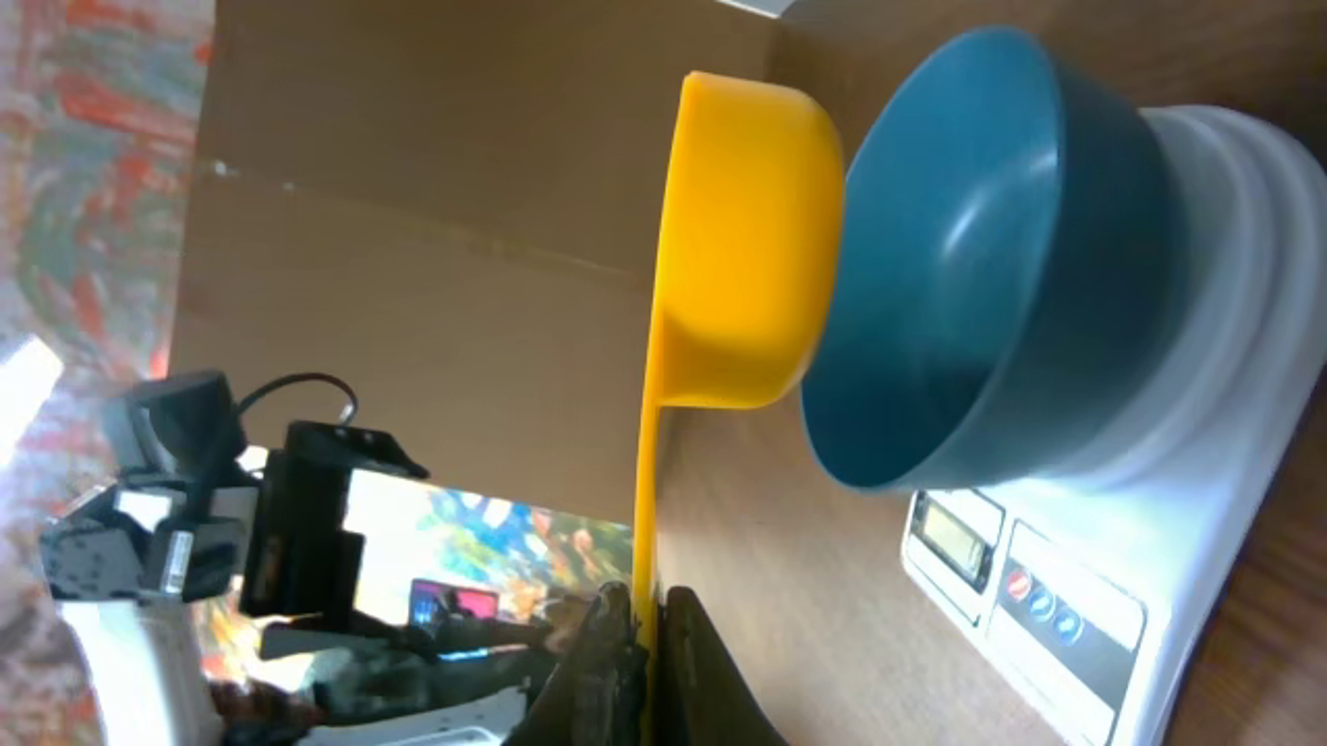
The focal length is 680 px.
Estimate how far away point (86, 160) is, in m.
2.065
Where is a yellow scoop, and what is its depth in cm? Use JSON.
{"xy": [753, 195], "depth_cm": 12.2}
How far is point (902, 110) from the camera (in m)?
0.280
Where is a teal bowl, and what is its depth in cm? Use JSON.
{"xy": [1006, 291], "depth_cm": 28.6}
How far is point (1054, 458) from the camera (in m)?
0.217
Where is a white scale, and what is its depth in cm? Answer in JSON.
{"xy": [1070, 560], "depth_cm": 24.3}
